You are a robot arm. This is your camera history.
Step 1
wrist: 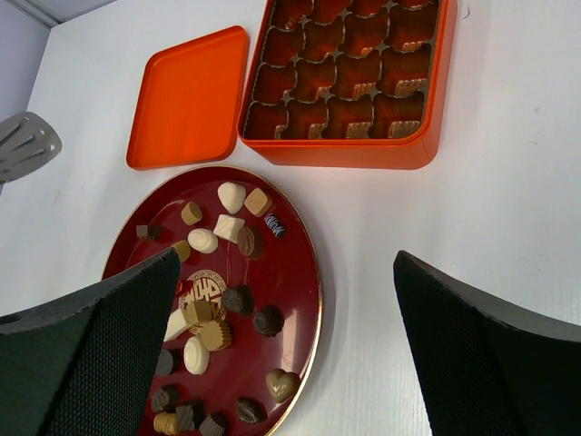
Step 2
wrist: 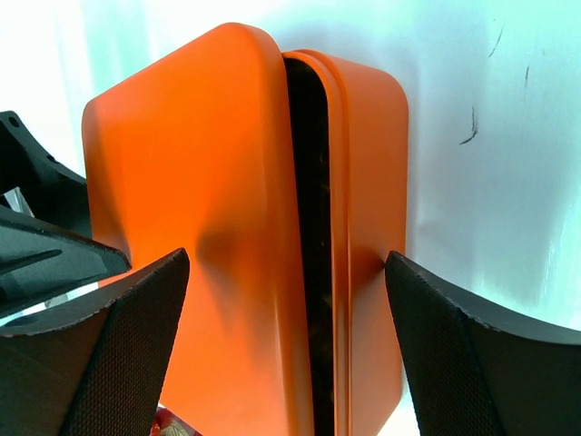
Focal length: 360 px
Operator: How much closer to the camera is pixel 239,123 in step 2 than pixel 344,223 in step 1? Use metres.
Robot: 0.216 m.
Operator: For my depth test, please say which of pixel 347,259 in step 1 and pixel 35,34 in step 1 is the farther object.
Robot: Pixel 35,34 in step 1.
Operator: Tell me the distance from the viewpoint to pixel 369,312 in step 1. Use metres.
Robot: 0.308 m.
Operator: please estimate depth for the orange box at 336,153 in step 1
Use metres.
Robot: 0.315 m.
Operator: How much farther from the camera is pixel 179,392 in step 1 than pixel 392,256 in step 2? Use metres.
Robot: 0.234 m.
